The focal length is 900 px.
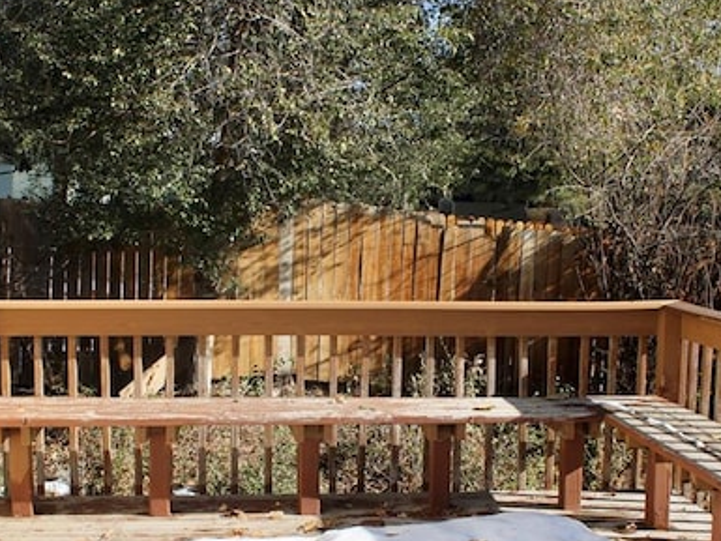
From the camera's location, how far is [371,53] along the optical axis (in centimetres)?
661

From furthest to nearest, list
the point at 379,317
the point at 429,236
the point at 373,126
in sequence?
the point at 429,236, the point at 373,126, the point at 379,317

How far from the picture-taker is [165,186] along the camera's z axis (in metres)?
6.44

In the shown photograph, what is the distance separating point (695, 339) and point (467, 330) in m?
1.08

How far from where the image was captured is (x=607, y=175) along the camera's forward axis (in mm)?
6890

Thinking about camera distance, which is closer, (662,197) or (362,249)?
(662,197)

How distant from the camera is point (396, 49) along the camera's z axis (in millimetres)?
6925

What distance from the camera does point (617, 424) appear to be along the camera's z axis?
390 centimetres

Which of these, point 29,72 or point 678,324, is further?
point 29,72

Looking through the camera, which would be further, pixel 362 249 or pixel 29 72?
pixel 362 249

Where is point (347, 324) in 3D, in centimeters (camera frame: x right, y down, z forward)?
(-6, 26, 431)

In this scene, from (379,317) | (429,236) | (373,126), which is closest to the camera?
(379,317)

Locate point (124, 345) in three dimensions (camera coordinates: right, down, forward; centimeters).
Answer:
(-209, 67, 799)

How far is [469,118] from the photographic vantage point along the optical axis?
307 inches

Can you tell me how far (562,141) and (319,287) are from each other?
2453mm

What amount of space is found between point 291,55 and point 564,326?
292 centimetres

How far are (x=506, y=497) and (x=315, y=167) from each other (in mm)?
3427

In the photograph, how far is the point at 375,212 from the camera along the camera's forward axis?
26.2 feet

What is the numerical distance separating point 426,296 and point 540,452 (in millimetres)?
1908

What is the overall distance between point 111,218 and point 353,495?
371cm

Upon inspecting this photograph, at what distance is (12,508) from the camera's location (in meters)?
3.95

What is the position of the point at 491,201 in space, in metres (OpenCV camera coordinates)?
(2.50, -1.31, 17.26)

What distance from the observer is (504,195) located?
632 inches
